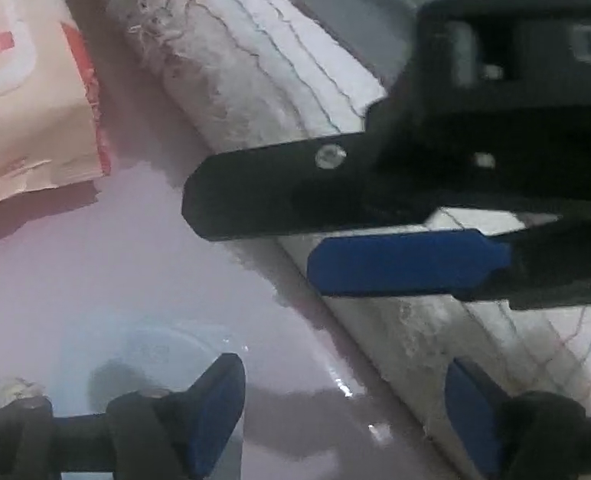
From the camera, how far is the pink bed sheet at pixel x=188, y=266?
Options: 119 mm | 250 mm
250 mm
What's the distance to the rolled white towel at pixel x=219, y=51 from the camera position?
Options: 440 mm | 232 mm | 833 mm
232 mm
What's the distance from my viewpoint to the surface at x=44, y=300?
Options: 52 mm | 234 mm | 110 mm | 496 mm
234 mm
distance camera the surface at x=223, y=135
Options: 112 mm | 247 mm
247 mm
